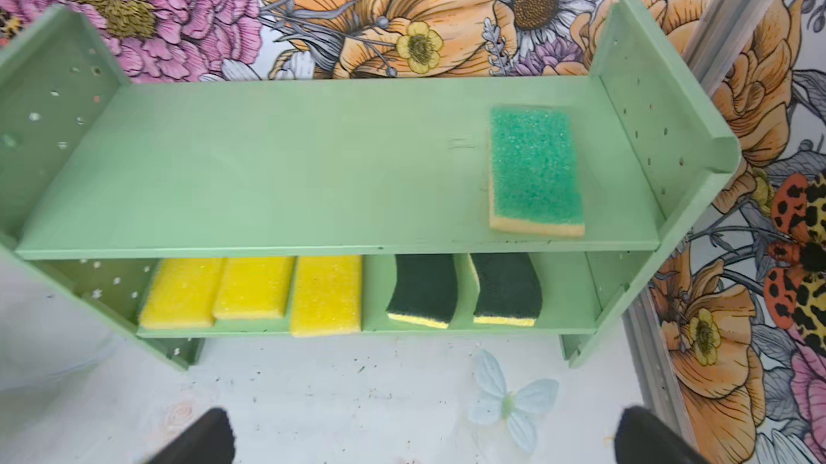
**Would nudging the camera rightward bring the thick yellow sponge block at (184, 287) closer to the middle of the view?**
no

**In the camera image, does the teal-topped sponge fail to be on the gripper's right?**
no

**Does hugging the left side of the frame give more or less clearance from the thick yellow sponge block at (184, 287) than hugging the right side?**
less

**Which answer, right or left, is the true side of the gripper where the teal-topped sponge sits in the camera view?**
right

